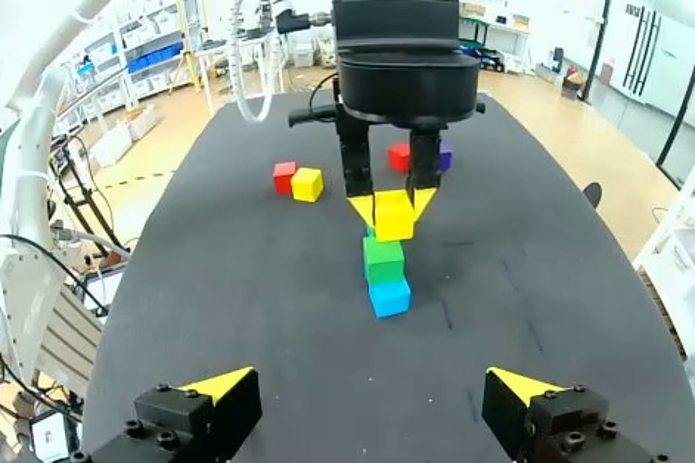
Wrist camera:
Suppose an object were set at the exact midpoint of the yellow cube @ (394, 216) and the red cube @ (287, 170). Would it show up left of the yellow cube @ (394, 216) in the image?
Yes
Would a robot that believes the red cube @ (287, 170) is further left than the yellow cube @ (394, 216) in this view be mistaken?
No
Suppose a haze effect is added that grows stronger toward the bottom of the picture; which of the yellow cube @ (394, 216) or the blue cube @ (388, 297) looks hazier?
The blue cube
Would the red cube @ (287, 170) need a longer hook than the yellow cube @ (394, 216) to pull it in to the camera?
Yes
